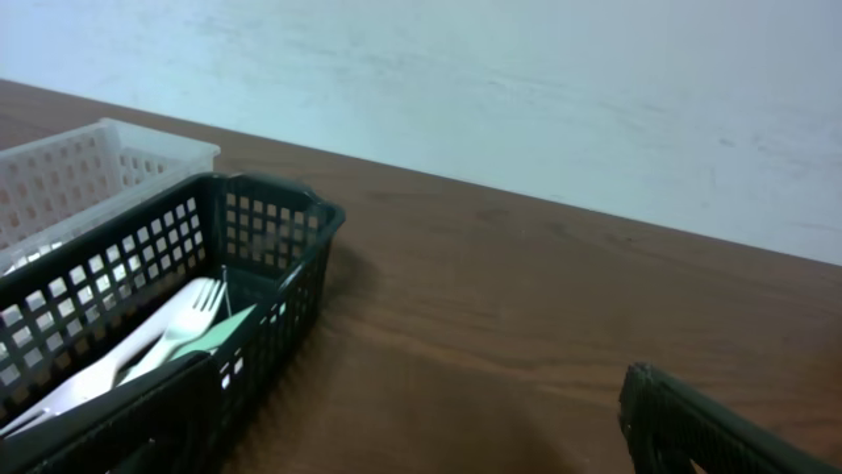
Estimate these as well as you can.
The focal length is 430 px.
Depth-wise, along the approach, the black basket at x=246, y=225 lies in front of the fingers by 0.254m.
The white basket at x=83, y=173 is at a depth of 0.363m.
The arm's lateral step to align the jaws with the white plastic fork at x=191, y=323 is 0.159m to the left.
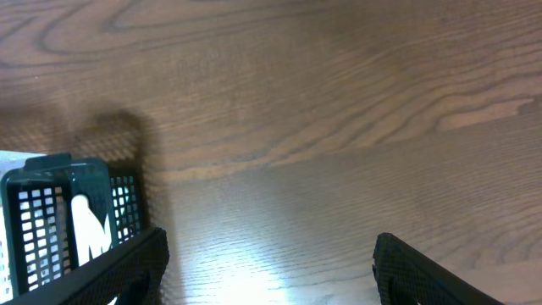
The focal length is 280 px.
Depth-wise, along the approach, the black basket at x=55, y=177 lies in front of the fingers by 0.235m.
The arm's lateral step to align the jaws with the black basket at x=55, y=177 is 0.280m to the left.
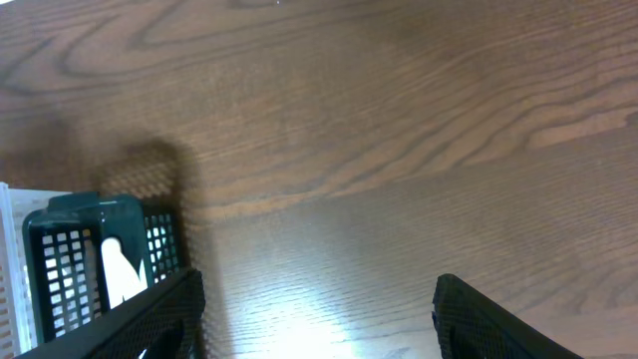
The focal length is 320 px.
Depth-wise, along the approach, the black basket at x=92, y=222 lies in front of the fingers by 0.253m.
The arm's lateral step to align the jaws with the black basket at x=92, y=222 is 0.270m to the left.
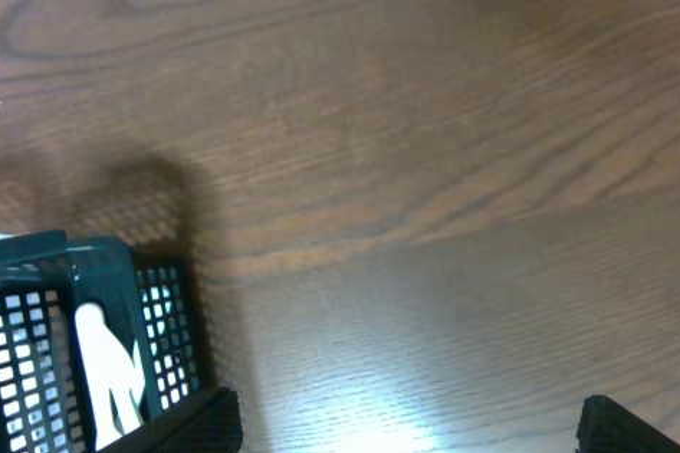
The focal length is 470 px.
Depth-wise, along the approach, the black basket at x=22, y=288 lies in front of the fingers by 0.229m.
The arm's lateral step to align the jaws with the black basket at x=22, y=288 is 0.287m to the left.
